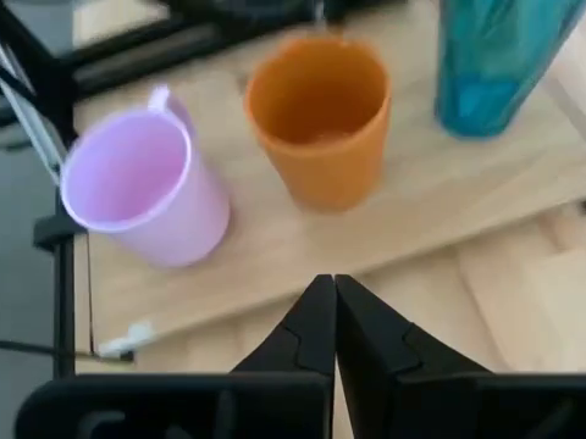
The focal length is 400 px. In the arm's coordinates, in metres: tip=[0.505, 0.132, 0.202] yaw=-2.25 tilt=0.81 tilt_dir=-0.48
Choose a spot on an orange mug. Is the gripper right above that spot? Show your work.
Orange mug: at (319, 116)
Going straight down, the gripper lands at: (370, 362)
Error right in the image ≈ -0.022 m
Error up in the image ≈ 0.163 m
Image right, in the arm's axes = (cos(yaw), sin(yaw)) = (cos(-2.25), sin(-2.25)) = (-0.628, -0.778)
Image up, in the arm's axes = (-sin(yaw), cos(yaw)) = (0.778, -0.628)
Move = error right * image right + error up * image up = -0.022 * (-0.628, -0.778) + 0.163 * (0.778, -0.628) = (0.141, -0.085) m
Target = tip + move = (0.505, 0.132) + (0.141, -0.085) = (0.646, 0.047) m
Length of the move = sqrt(0.141^2 + (-0.085)^2) = 0.165 m
Lined up (within 0.02 m)? 0.165 >= 0.02, so no
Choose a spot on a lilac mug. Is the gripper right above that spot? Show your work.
Lilac mug: at (139, 183)
Going straight down, the gripper lands at: (370, 362)
Error right in the image ≈ -0.151 m
Error up in the image ≈ 0.113 m
Image right, in the arm's axes = (cos(yaw), sin(yaw)) = (cos(-2.25), sin(-2.25)) = (-0.628, -0.778)
Image up, in the arm's axes = (-sin(yaw), cos(yaw)) = (0.778, -0.628)
Move = error right * image right + error up * image up = -0.151 * (-0.628, -0.778) + 0.113 * (0.778, -0.628) = (0.183, 0.047) m
Target = tip + move = (0.505, 0.132) + (0.183, 0.047) = (0.688, 0.179) m
Length of the move = sqrt(0.183^2 + 0.047^2) = 0.189 m
Lined up (within 0.02 m)? 0.189 >= 0.02, so no
